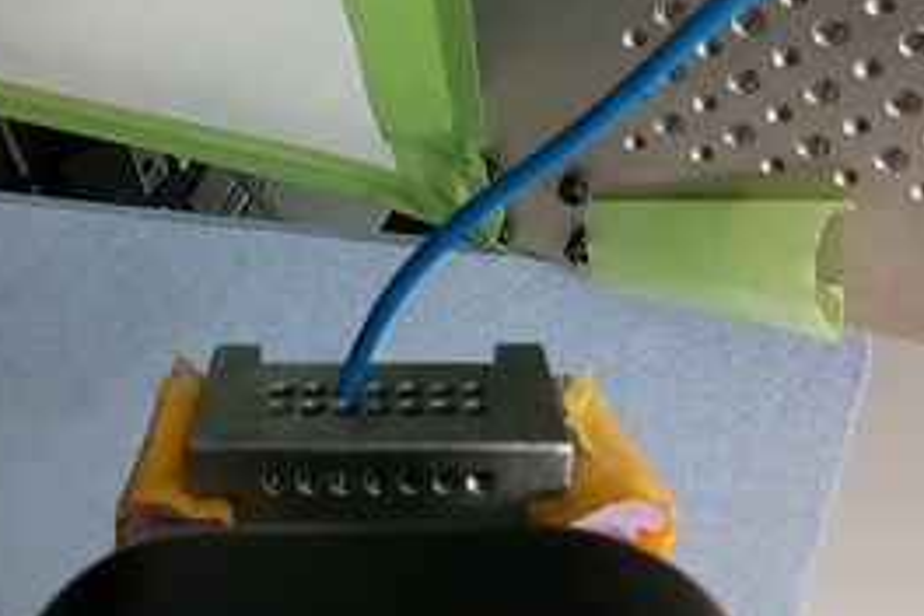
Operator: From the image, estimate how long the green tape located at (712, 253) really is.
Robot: approximately 80 mm
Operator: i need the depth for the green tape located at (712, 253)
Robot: approximately 335 mm
